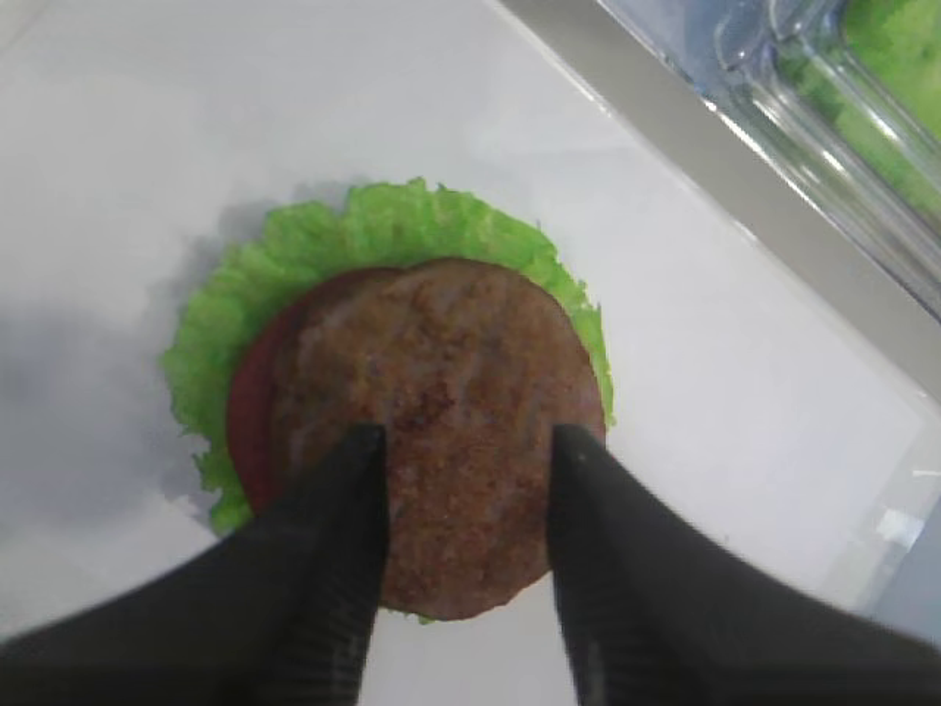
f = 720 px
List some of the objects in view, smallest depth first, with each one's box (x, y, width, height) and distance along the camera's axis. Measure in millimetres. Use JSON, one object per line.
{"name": "brown burger patty", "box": [272, 259, 332, 360], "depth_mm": 152}
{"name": "green lettuce leaf", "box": [162, 179, 451, 355], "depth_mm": 184}
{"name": "clear plastic container", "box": [0, 0, 941, 706], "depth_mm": 195}
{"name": "clear plastic container", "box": [603, 0, 338, 318], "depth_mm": 200}
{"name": "green lettuce leaf", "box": [779, 0, 162, 215], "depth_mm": 200}

